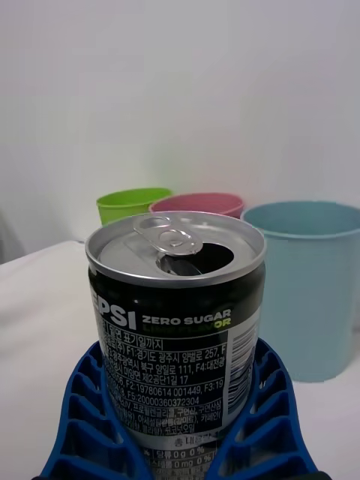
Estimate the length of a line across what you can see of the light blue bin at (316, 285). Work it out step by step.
Real size: about 26.4 cm
Opposite edges: (301, 201), (301, 381)
Size in pixels = 381 - 201 = 180 px
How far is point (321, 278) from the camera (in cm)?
35.0
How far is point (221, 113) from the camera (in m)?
0.517
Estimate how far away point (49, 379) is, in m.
0.454
